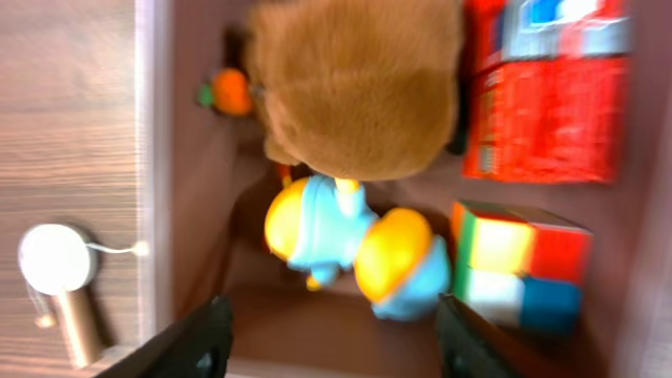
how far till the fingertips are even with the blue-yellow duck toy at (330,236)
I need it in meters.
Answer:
About 0.074 meters along the axis.
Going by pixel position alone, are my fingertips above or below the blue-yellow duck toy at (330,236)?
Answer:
In the picture, the fingertips are below the blue-yellow duck toy at (330,236).
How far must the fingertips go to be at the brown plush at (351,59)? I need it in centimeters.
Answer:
Around 8.6 centimeters, I'd say.
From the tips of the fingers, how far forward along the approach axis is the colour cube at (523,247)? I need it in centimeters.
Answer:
I'd say 5.7 centimeters.
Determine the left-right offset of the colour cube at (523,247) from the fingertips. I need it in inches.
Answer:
I'd say 3.4 inches right.
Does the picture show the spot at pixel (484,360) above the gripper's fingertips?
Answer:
No.
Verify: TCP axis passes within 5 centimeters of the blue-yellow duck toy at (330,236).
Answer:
Yes.
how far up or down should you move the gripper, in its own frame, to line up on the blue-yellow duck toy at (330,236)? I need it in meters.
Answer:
The gripper should go 0.025 meters down.
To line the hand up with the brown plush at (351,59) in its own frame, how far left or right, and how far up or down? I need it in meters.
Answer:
The gripper should go 0.006 meters right and 0.060 meters up.
